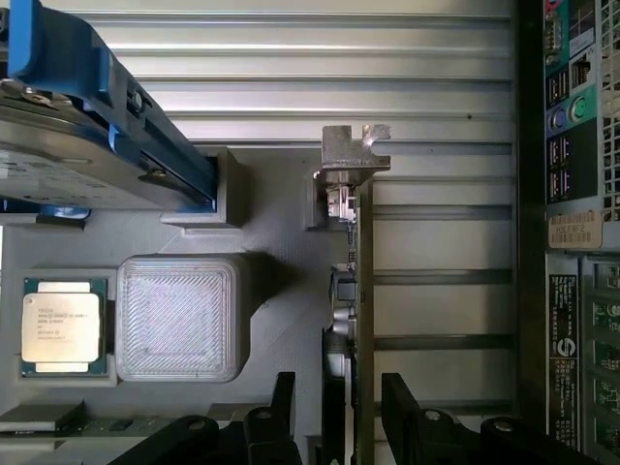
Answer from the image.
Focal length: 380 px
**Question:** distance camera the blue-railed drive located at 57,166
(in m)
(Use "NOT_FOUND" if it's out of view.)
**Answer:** 0.122 metres

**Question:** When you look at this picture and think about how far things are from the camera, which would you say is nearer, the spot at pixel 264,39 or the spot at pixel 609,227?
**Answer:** The spot at pixel 609,227

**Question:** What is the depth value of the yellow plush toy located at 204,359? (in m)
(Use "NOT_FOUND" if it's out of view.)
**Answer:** NOT_FOUND

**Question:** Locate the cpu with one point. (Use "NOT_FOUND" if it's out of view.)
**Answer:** 59,325

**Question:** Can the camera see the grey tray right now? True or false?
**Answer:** True

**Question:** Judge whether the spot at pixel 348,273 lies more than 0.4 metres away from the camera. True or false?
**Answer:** False

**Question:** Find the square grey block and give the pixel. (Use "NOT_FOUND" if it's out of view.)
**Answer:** 176,319

